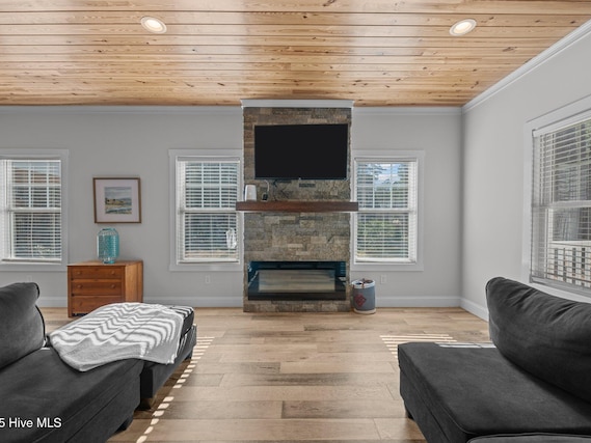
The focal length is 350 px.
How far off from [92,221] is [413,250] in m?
4.39

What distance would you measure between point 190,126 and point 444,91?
325 cm

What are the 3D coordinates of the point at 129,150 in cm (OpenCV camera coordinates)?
(-224, -95, 480)

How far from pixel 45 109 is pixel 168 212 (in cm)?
212

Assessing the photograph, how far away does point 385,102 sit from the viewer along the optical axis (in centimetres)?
457

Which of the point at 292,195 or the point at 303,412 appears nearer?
the point at 303,412

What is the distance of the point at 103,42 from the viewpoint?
2.94 m

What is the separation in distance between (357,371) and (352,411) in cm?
58

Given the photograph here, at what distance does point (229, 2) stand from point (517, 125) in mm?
3034

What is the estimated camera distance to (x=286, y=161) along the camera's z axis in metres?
4.49

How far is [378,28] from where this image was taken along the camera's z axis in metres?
2.73

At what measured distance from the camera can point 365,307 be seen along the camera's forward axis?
4.53 metres

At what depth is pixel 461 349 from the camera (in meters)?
2.08

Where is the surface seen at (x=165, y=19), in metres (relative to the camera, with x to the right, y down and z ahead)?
(-0.94, -1.48, 2.59)

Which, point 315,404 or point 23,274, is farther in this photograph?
point 23,274

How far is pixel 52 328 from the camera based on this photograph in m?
3.93

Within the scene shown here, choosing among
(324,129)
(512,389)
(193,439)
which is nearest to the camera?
(512,389)

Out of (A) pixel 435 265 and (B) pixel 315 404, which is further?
(A) pixel 435 265

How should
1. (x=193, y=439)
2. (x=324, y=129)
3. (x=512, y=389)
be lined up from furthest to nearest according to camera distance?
(x=324, y=129)
(x=193, y=439)
(x=512, y=389)

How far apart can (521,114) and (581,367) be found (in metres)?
2.92

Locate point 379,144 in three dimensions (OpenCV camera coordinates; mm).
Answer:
(1155, -1053, 4843)

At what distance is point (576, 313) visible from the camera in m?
1.55

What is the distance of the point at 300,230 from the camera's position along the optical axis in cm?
462
